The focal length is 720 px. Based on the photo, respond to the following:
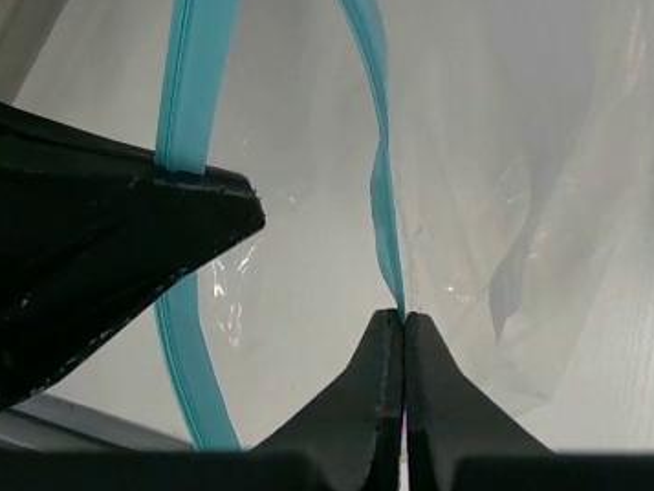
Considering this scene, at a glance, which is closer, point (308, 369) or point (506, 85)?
point (506, 85)

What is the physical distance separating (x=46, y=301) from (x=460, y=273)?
0.189 m

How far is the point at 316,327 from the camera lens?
36.3cm

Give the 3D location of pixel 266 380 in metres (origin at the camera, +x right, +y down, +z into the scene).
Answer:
(-0.031, 0.071, 0.386)

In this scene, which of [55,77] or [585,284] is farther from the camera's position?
[55,77]

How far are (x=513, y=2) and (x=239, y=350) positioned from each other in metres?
0.224

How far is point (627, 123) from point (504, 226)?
0.067 meters

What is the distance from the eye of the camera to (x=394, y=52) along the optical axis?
0.309 m

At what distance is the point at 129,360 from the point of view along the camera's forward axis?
1.410ft

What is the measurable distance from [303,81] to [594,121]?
133mm

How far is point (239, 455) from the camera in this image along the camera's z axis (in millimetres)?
36

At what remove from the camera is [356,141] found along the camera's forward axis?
0.328 metres

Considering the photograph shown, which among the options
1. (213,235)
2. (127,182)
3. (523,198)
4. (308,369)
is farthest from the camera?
(308,369)

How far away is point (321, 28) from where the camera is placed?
0.322 m

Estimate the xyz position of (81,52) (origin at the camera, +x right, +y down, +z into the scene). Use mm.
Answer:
(-127, -101, 389)

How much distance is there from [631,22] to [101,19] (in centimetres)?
25.9

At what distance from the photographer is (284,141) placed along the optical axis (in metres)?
0.346

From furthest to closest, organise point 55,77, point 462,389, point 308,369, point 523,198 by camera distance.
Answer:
point 55,77
point 308,369
point 523,198
point 462,389

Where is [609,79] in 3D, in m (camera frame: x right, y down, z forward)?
(0.110, -0.065, 0.270)

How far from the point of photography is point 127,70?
0.378m

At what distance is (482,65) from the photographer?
292 millimetres

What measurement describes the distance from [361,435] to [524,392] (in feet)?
0.833

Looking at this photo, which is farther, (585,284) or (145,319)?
(145,319)
